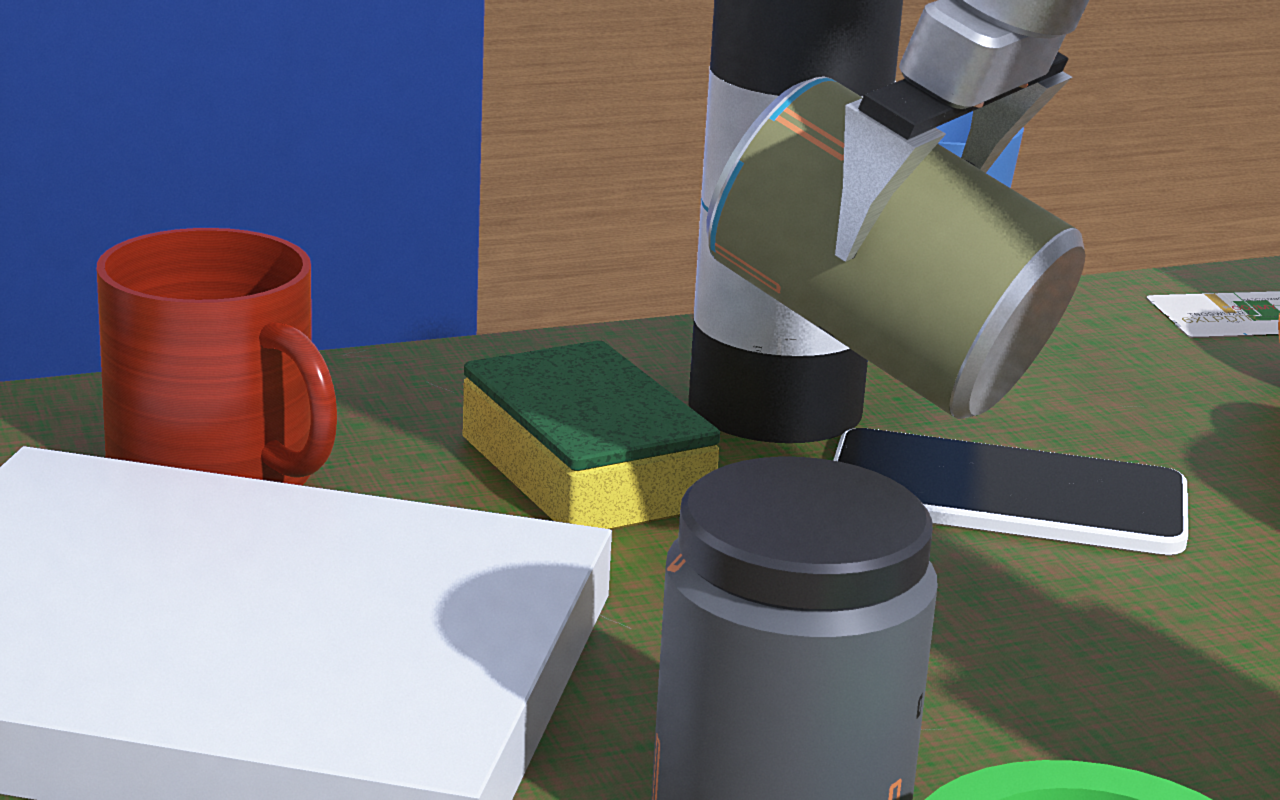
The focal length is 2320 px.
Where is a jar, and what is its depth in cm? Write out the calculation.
Pixel: (794, 636)
Edges: (662, 624), (930, 641)
Size in pixels = √((930 - 662)² + (641 - 624)²) = 269 px
Physical size ≈ 7.7 cm
Distance = focal length · physical size / size in pixels = 2320 · 7.7 / 269 = 66.4 cm
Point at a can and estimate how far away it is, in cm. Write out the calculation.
Pixel: (918, 270)
Edges: (740, 141), (1045, 342)
Size in pixels = √((1045 - 740)² + (342 - 141)²) = 365 px
Physical size ≈ 12.5 cm
Distance = focal length · physical size / size in pixels = 2320 · 12.5 / 365 = 79.5 cm
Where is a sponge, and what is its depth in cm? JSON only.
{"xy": [587, 434], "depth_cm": 89.2}
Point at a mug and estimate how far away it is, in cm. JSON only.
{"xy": [213, 355], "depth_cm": 86.5}
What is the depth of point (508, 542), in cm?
82.1
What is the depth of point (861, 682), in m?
0.651
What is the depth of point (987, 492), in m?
0.924
